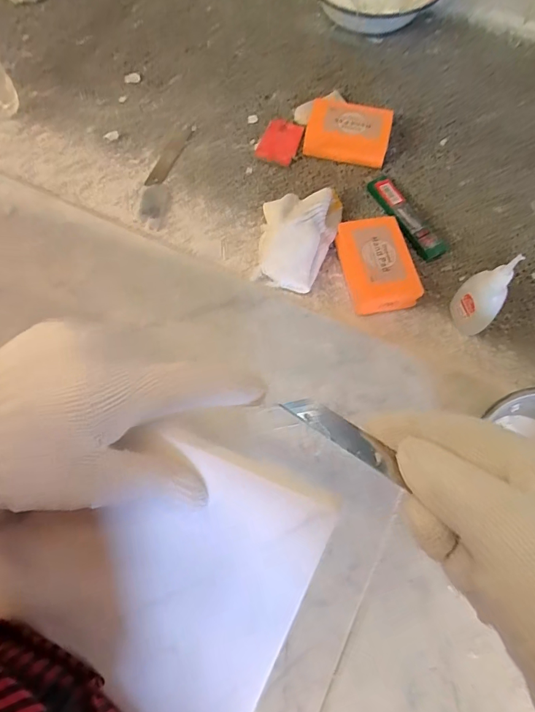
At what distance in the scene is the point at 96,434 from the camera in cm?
18.9

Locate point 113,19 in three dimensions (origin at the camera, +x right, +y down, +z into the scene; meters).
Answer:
(-0.204, -0.445, 0.556)

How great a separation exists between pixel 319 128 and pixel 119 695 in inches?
22.11

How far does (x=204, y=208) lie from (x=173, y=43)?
28.5 cm

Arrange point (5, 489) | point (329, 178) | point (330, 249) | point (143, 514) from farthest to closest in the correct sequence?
1. point (329, 178)
2. point (330, 249)
3. point (143, 514)
4. point (5, 489)

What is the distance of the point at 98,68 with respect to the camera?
534 millimetres

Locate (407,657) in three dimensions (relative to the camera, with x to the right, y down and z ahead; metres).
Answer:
(0.100, 0.216, 0.302)

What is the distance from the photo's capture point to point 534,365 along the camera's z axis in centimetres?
39.6

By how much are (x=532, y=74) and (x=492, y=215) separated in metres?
0.24

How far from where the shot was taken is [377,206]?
46.5cm

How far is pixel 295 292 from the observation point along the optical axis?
42.0 centimetres

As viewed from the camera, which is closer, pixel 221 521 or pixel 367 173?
pixel 221 521

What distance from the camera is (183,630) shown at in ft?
0.88

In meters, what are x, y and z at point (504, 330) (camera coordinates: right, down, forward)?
(0.231, -0.025, 0.412)

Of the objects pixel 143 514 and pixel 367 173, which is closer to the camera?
pixel 143 514

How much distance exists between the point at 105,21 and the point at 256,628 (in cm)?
70.8

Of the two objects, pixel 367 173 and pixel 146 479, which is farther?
pixel 367 173

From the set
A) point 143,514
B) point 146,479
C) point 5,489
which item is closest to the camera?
point 5,489

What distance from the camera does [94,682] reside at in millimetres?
304

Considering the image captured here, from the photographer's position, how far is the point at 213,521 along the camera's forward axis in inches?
8.56

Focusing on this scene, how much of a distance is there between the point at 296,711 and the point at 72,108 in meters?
0.67

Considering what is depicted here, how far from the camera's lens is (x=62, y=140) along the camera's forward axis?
50.8 centimetres

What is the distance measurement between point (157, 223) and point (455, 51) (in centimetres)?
46.4
